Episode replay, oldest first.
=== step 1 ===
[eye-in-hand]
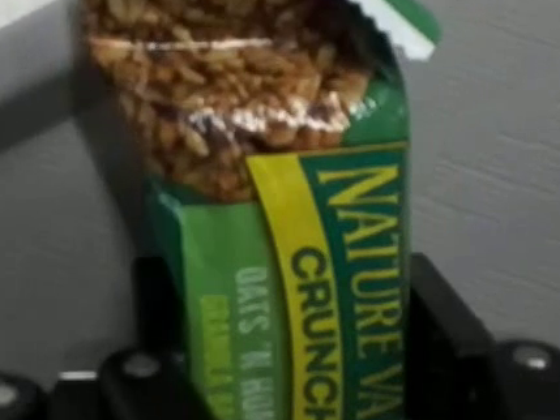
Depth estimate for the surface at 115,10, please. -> Roughly 142mm.
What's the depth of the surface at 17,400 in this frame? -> Roughly 116mm.
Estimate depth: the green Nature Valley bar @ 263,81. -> Roughly 142mm.
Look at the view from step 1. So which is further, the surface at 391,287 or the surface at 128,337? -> The surface at 128,337.
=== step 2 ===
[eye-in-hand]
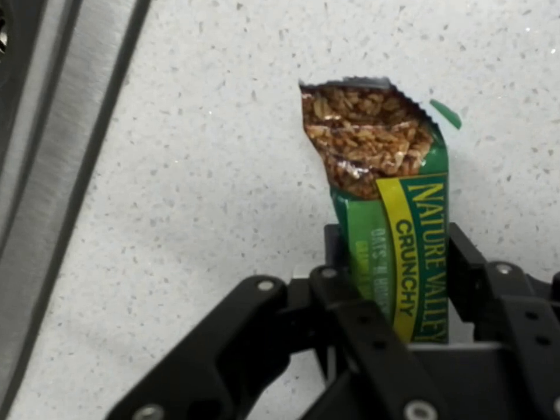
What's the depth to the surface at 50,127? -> Roughly 216mm.
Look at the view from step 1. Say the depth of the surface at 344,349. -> Roughly 150mm.
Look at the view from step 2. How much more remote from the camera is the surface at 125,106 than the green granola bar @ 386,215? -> Roughly 67mm.
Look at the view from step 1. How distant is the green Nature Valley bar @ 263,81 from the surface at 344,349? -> Roughly 43mm.
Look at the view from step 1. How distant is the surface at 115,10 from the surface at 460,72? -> Roughly 72mm.
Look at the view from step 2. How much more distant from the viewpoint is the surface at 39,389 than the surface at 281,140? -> Roughly 70mm.
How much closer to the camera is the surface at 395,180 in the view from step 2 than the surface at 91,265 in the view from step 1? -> 46mm.
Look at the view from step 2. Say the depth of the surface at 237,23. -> Roughly 185mm.
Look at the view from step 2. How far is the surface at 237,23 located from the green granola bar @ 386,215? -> Roughly 108mm.
